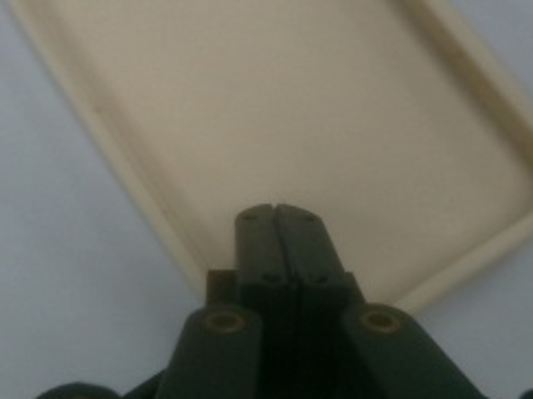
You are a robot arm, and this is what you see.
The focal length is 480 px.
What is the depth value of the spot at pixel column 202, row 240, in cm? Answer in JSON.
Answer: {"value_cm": 9.8}
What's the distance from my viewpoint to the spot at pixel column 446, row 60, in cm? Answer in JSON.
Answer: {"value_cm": 10.2}
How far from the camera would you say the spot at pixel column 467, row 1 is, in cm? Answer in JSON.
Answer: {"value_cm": 12.1}
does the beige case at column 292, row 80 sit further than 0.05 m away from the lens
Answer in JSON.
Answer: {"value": true}
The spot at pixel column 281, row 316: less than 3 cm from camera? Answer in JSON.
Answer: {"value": false}
